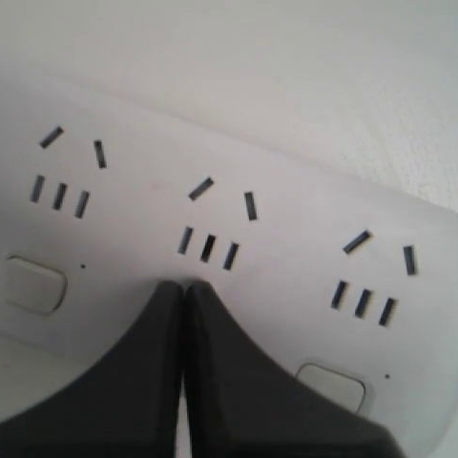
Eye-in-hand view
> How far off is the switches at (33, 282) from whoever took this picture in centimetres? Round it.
13 cm.
